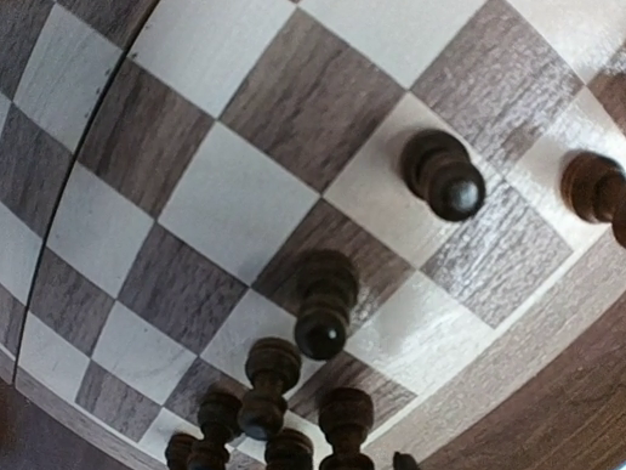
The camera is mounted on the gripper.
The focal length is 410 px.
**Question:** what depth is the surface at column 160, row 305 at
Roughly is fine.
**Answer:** Its depth is about 0.11 m.

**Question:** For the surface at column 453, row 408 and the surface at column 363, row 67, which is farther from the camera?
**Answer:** The surface at column 453, row 408 is the more distant one.

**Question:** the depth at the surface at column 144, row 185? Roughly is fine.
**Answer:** That's 0.10 m.

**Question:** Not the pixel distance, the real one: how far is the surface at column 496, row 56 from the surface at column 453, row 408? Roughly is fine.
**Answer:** I get 0.10 m.

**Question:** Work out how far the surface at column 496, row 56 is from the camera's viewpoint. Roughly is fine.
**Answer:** 0.08 m, roughly.

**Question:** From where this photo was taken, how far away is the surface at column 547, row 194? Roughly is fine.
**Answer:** Estimated at 0.09 m.

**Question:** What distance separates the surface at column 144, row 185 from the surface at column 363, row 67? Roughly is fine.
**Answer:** It's about 0.06 m.

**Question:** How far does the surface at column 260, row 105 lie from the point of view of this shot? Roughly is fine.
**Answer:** It's about 0.09 m away.

